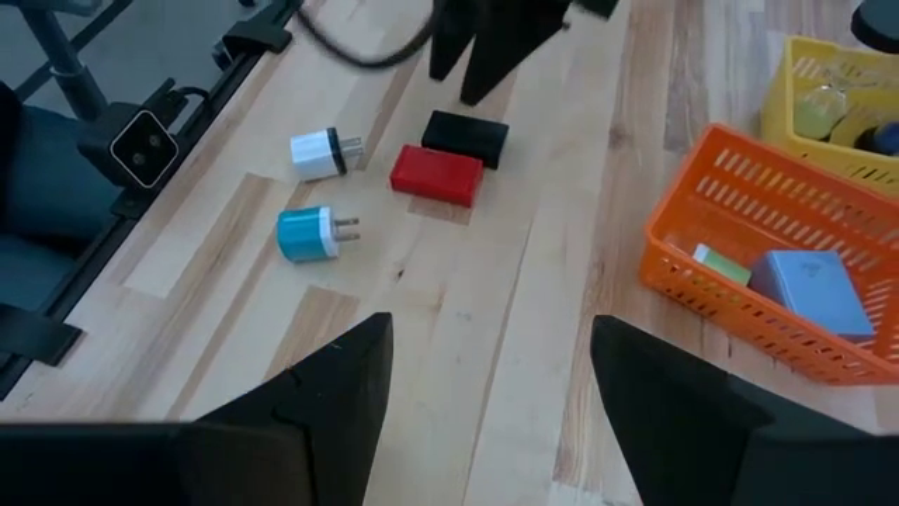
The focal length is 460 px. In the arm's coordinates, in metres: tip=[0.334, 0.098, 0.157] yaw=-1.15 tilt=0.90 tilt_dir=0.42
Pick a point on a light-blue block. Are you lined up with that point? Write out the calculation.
Light-blue block: pixel (808, 287)
Going straight down, the gripper lands at: (466, 448)
Gap right in the picture ≈ 0.205 m
Gap up in the picture ≈ 0.086 m
Picture right, in the arm's axes = (cos(yaw), sin(yaw)) = (cos(-1.15), sin(-1.15)) = (0.408, -0.913)
Picture up, in the arm's axes = (-sin(yaw), cos(yaw)) = (0.913, 0.408)
Move = gap right × picture right + gap up × picture up = 0.205 × (0.408, -0.913) + 0.086 × (0.913, 0.408) = (0.162, -0.152) m
New position = tip + move = (0.334, 0.098) + (0.162, -0.152) = (0.496, -0.054) m
Length of the move = √(0.162² + (-0.152)²) = 0.222 m
Lined up (within 0.02 m)? 0.222 ≥ 0.02, so no
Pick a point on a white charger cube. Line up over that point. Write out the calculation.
White charger cube: pixel (316, 152)
Going straight down, the gripper lands at: (466, 448)
Gap right in the picture ≈ -0.107 m
Gap up in the picture ≈ 0.194 m
Picture right, in the arm's axes = (cos(yaw), sin(yaw)) = (cos(-1.15), sin(-1.15)) = (0.408, -0.913)
Picture up, in the arm's axes = (-sin(yaw), cos(yaw)) = (0.913, 0.408)
Move = gap right × picture right + gap up × picture up = -0.107 × (0.408, -0.913) + 0.194 × (0.913, 0.408) = (0.133, 0.177) m
New position = tip + move = (0.334, 0.098) + (0.133, 0.177) = (0.467, 0.275) m
Length of the move = √(0.133² + 0.177²) = 0.221 m
Already lined up (within 0.02 m)? 0.221 ≥ 0.02, so no
